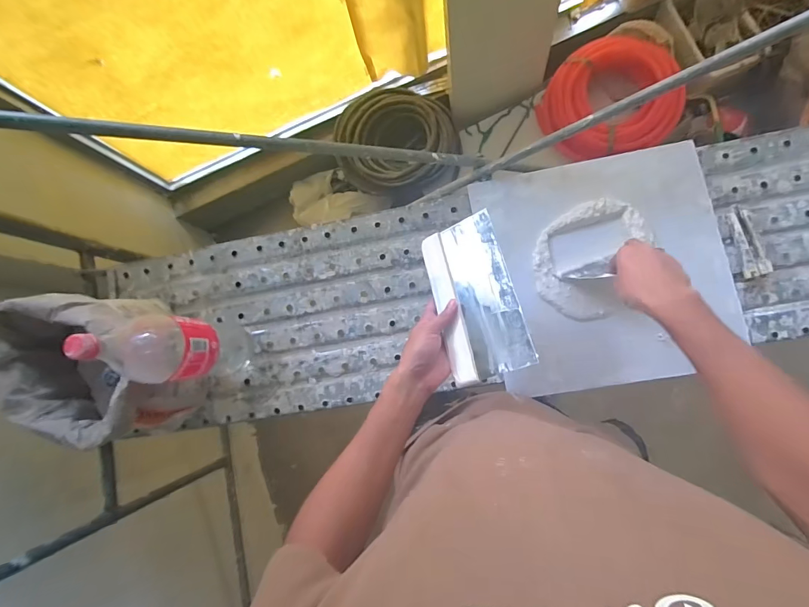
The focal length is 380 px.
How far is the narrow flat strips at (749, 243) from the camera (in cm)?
69.3
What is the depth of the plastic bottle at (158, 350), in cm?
62.7
